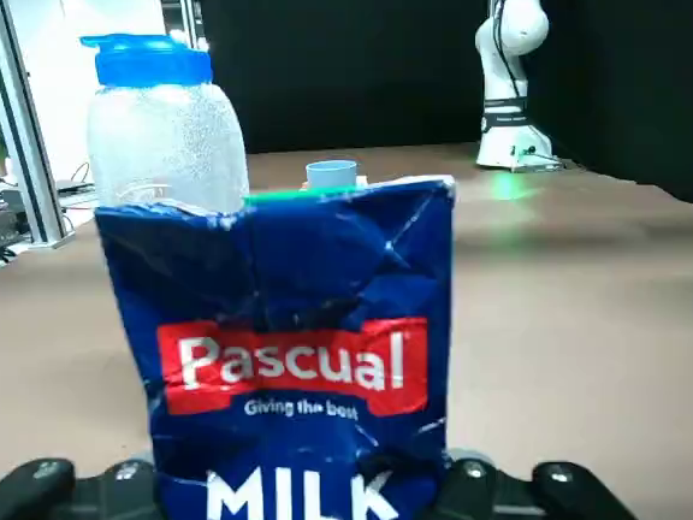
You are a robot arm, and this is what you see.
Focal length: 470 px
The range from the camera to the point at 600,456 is 11.2 in.
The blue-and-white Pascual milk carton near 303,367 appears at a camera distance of 3.3 in.
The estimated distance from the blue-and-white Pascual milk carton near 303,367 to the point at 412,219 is 1.3 in.
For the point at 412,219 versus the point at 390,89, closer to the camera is the point at 412,219.
